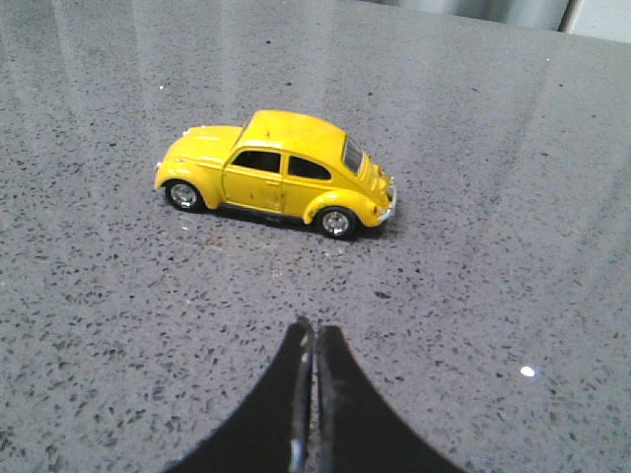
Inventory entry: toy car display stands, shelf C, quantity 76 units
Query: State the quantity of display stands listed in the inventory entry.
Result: The entry lists 76 units.
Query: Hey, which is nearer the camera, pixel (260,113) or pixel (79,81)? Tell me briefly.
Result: Should be pixel (260,113).
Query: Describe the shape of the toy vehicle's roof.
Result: The roof is rounded and domed, curving down toward the back.
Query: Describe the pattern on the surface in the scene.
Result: Grey with fine light speckles
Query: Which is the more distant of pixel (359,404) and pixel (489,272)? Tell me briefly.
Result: Pixel (489,272).
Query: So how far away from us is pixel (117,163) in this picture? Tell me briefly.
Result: About 244 millimeters from the camera.
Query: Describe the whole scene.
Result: A small yellow toy car sits on a speckled grey surface. A dark, blurry object with a thin light line down its middle comes in from the bottom edge, and the rest of the surface is mostly empty.
